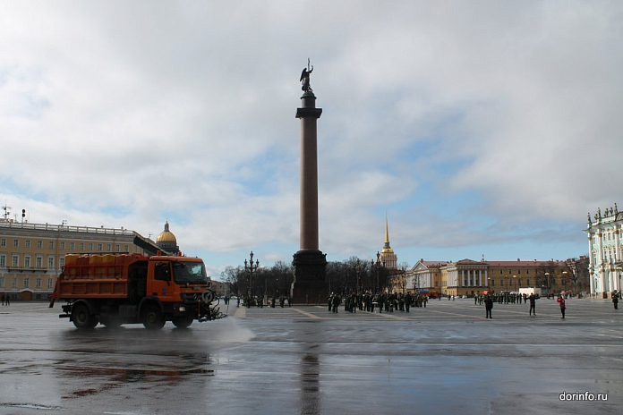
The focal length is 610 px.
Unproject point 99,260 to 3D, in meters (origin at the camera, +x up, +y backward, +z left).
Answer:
(-2.34, -26.62, 9.31)

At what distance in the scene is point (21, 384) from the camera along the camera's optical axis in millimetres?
11359

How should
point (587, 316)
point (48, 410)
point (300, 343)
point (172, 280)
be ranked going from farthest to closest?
point (587, 316) > point (172, 280) > point (300, 343) > point (48, 410)

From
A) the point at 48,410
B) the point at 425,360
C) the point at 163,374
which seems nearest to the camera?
the point at 48,410

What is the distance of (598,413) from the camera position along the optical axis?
29.0 ft

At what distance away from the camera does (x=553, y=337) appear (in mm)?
22172

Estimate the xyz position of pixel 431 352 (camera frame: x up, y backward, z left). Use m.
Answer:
(-4.09, -17.02, -3.38)

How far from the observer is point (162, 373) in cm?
1291

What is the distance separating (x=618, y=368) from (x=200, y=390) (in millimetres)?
9358

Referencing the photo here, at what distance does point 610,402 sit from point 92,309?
22.2 m

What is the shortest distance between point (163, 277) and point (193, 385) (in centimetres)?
1461

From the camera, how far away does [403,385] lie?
11.4 meters

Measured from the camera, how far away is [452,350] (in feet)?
58.2

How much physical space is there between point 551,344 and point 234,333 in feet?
39.6

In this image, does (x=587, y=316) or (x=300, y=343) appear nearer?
(x=300, y=343)

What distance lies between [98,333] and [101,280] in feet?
8.95

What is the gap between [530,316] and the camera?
39812 mm

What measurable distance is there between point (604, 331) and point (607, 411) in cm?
1856

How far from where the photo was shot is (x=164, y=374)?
12.8m

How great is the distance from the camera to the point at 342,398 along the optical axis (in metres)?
10.1

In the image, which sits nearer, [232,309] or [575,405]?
[575,405]

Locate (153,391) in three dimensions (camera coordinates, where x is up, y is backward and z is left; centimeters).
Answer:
(-323, -1065, 278)
